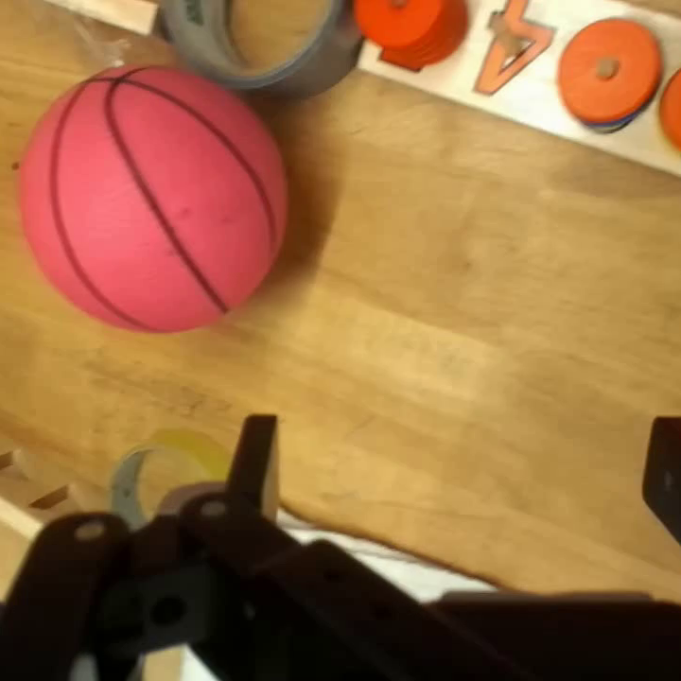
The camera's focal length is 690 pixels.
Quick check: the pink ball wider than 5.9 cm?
yes

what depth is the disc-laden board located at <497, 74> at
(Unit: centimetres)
29.9 cm

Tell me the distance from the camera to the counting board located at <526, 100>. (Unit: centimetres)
29.8 cm

